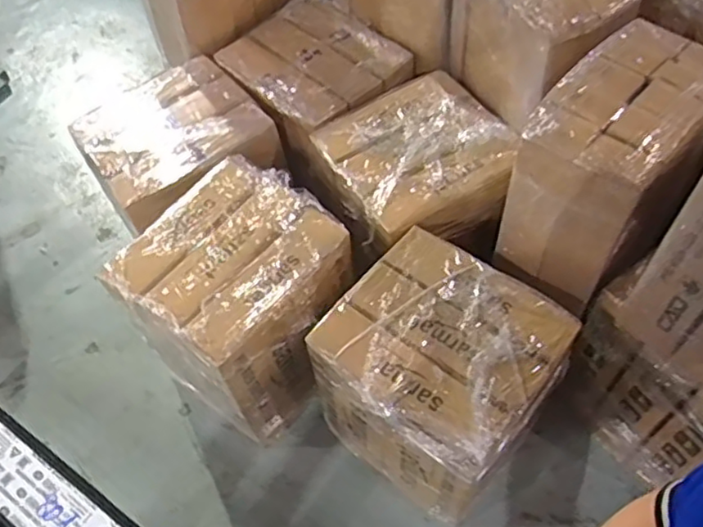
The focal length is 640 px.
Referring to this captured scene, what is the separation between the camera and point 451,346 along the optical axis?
1.204 meters

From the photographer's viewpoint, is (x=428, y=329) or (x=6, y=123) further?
(x=6, y=123)

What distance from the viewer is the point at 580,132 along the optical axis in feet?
3.586

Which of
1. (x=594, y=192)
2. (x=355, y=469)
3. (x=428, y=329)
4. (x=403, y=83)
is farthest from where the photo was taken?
(x=403, y=83)

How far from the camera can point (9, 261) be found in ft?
6.529

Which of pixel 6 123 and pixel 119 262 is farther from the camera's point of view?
pixel 6 123

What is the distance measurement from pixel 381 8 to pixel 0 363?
57.52 inches

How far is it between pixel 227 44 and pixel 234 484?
1180 mm

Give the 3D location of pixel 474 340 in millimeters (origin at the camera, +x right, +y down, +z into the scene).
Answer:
(234, 147, 1208)

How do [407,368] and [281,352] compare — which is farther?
[281,352]

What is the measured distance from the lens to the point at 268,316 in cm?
127.5

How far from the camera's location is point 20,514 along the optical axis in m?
0.625

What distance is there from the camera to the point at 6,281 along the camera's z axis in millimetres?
1955

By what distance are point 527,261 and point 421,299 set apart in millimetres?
246

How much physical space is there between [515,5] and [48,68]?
1.948 meters

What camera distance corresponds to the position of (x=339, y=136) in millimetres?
1526

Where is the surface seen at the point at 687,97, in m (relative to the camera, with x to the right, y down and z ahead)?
(0.587, -0.289, 1.126)

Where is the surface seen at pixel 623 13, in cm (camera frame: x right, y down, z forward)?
(54.9, -50.3, 130.9)

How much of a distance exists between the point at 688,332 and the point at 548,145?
397mm

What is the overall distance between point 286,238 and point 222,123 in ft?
1.404

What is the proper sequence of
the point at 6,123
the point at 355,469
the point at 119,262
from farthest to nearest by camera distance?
the point at 6,123, the point at 355,469, the point at 119,262

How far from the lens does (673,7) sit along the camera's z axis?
1.344 metres

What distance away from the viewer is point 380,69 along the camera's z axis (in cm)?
171.1
